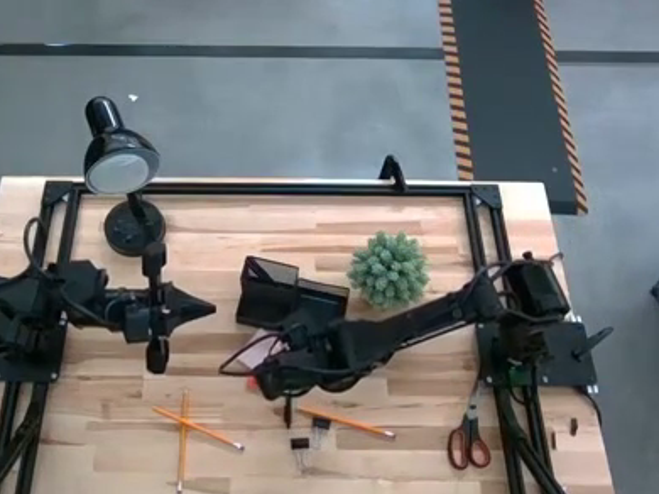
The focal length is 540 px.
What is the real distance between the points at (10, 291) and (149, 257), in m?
0.20
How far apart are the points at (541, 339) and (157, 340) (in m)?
0.61
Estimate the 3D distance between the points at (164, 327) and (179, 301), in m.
0.04
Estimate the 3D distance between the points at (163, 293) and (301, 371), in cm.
22.6
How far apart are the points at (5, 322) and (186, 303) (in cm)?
33.7
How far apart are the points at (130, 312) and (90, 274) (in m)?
0.07
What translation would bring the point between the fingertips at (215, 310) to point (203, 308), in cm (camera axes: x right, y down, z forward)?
-1.6, -0.3, -1.0
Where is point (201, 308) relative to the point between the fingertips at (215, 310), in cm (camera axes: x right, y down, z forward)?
-1.9, -0.3, -1.0
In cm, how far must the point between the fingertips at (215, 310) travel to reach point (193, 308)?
3.4
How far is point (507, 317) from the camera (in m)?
0.67
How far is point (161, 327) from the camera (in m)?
0.78
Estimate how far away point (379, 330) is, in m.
0.72
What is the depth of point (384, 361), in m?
0.73
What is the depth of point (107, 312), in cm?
76.4
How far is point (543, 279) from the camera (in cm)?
67.8
